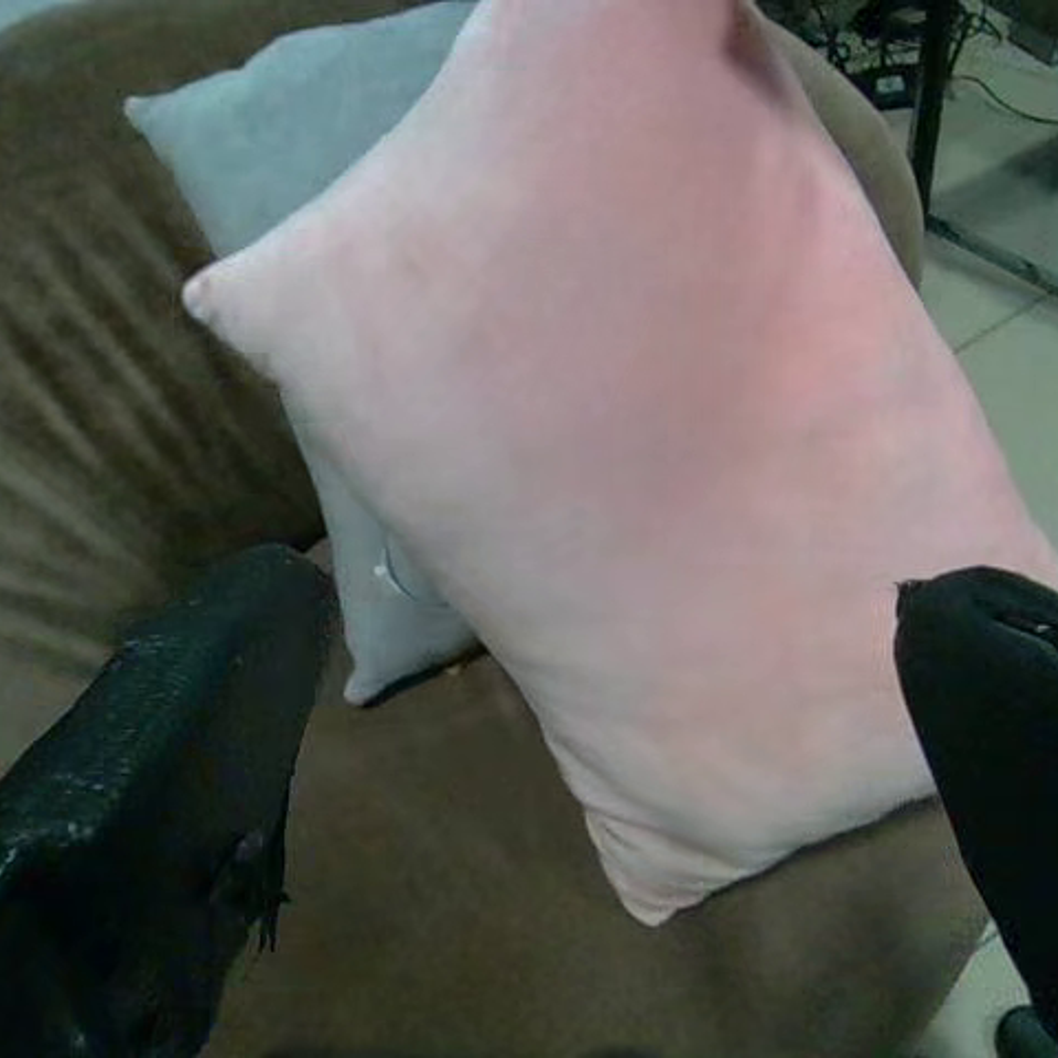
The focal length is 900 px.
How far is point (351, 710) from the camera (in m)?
0.595
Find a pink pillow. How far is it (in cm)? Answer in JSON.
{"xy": [602, 331], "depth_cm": 35.3}
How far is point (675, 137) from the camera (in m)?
0.331
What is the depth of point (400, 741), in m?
0.569
